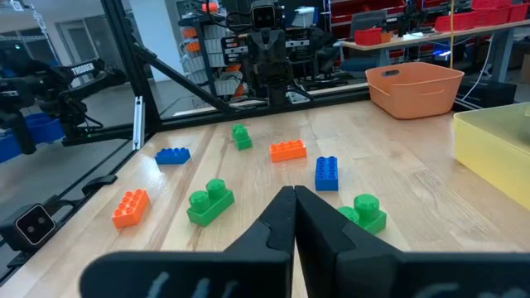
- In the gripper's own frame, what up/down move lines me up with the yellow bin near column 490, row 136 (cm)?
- 3.8 centimetres down.
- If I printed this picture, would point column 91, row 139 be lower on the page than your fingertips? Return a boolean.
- False.
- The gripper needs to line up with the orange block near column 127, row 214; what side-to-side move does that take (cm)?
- 20.5 centimetres left.
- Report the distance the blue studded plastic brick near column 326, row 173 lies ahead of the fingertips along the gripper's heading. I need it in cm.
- 25.5 centimetres.
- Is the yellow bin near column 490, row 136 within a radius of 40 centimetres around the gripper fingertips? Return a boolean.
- True
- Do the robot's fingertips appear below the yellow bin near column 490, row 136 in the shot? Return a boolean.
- True.
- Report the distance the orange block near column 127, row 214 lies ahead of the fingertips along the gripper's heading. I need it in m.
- 0.222 metres.
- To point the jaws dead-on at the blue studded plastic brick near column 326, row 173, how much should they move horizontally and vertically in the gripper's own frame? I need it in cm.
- 7.6 centimetres right, then 11.0 centimetres down.
